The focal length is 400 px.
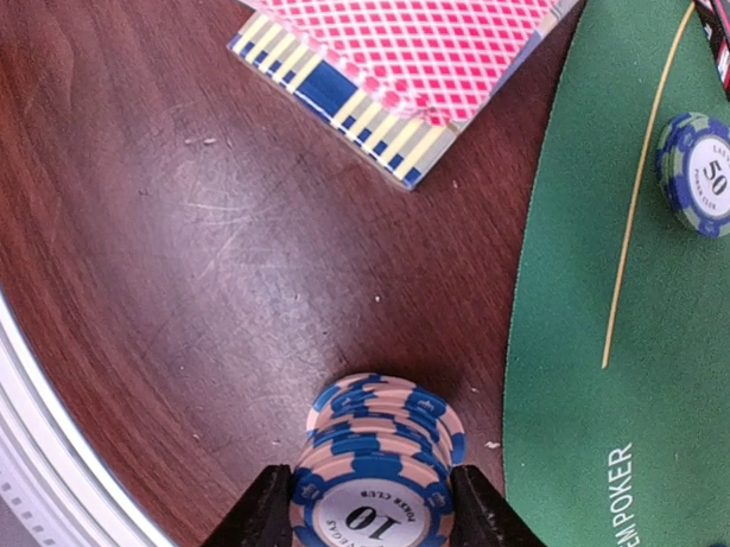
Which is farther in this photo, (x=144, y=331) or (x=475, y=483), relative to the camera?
(x=144, y=331)

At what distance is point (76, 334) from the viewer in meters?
0.133

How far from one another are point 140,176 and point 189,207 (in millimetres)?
23

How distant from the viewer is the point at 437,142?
0.094 m

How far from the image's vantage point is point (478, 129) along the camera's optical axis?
4.40 inches

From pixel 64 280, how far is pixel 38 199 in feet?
0.119

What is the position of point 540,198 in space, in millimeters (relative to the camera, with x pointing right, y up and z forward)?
(52, 22, 111)

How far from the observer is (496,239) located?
0.381 feet

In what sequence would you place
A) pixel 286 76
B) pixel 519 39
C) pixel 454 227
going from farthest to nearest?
pixel 454 227
pixel 286 76
pixel 519 39

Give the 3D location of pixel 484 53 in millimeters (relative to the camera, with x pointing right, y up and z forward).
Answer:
(26, 47, 75)

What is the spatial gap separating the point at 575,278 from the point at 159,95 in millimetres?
149

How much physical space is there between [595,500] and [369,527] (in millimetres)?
110

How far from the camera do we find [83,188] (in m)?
0.123

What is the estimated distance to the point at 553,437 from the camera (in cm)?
12.3

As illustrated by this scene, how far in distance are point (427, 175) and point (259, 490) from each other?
0.311 ft

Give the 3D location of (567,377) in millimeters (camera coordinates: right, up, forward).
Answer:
(68, -35, 120)

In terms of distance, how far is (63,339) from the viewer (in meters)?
0.135

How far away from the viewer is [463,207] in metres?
0.116

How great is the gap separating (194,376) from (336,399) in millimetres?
58

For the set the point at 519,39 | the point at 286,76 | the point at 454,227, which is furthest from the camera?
the point at 454,227

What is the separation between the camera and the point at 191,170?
119 mm

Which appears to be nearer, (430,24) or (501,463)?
(430,24)

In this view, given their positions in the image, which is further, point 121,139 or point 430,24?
point 121,139
